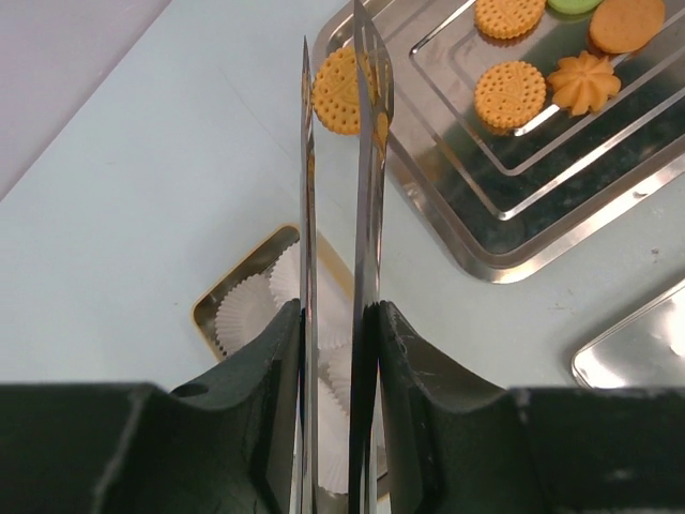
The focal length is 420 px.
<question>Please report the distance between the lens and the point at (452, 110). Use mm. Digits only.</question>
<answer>320</answer>
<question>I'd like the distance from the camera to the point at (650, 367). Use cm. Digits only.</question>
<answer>27.1</answer>
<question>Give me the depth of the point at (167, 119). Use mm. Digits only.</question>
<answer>404</answer>
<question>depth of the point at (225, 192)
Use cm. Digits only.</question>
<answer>38.0</answer>
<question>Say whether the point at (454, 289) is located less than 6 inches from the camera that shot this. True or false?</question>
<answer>False</answer>
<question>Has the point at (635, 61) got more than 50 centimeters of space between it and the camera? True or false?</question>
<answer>False</answer>
